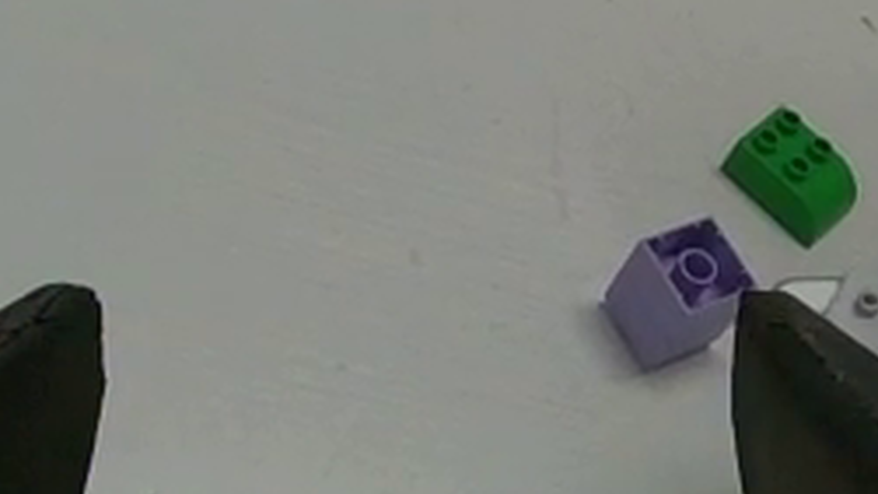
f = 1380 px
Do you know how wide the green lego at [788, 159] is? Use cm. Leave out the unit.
5.2
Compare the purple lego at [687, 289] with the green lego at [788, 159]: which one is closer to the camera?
purple lego
